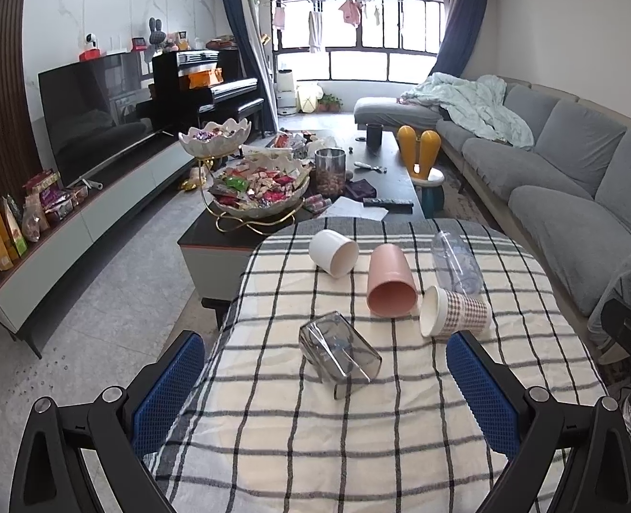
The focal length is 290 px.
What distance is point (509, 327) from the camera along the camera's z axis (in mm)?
383

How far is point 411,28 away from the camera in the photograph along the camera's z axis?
3329 millimetres

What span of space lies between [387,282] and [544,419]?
373mm

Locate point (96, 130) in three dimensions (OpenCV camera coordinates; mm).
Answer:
(-1496, -837, 1439)

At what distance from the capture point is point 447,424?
282 mm

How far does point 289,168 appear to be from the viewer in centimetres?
86.2

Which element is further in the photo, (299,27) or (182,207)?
(299,27)

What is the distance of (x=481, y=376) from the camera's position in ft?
0.26

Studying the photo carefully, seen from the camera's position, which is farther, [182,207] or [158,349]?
[182,207]

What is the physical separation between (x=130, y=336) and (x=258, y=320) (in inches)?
35.30

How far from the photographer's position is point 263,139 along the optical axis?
3.13 meters

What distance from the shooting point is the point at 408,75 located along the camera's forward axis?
394.0 centimetres

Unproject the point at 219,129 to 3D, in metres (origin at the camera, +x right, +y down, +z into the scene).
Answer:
(-0.280, -0.364, 0.755)

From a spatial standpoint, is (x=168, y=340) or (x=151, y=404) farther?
(x=168, y=340)

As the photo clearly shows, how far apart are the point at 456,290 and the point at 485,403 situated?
37.4 centimetres

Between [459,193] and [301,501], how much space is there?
2.01 m

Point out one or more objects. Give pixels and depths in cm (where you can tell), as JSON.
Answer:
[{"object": "houndstooth paper cup", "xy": [454, 311], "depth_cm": 35.1}, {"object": "snack bowl", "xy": [260, 192], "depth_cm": 77.2}, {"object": "white cup", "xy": [334, 253], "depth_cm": 45.8}, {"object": "TV cabinet", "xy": [43, 245]}, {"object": "pink cup", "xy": [391, 287], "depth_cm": 41.9}, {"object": "checked tablecloth", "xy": [329, 441], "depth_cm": 28.1}]

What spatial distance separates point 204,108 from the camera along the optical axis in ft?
6.84
